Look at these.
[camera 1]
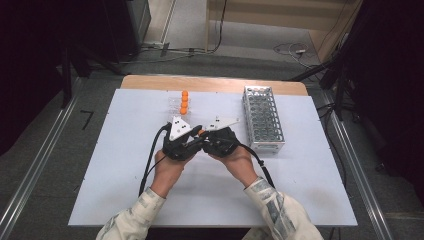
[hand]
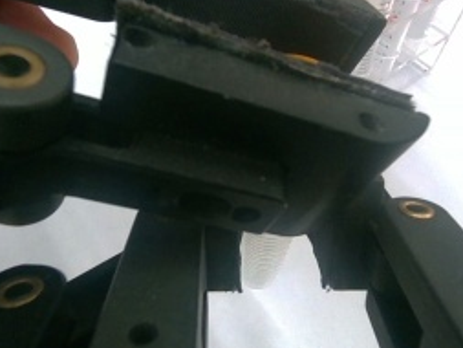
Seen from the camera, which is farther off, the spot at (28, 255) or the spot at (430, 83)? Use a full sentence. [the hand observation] Seen from the camera, of the spot at (28, 255) and the spot at (430, 83) the further one is the spot at (430, 83).
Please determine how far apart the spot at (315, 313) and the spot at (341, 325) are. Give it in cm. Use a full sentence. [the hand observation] The straight-line distance between the spot at (315, 313) and the spot at (341, 325) is 1.2cm.
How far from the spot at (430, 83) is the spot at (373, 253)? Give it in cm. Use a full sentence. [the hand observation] Going straight from the spot at (373, 253) to the spot at (430, 83) covers 21.0cm.
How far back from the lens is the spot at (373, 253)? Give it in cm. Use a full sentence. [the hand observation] The camera sees the spot at (373, 253) at a depth of 7.9cm.
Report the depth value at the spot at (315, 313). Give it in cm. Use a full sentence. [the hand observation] The spot at (315, 313) appears at a camera distance of 18.1cm.
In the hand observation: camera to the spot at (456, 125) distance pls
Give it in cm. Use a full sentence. The distance from the camera to the spot at (456, 125) is 23.1cm.
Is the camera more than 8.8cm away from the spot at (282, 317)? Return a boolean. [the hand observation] True
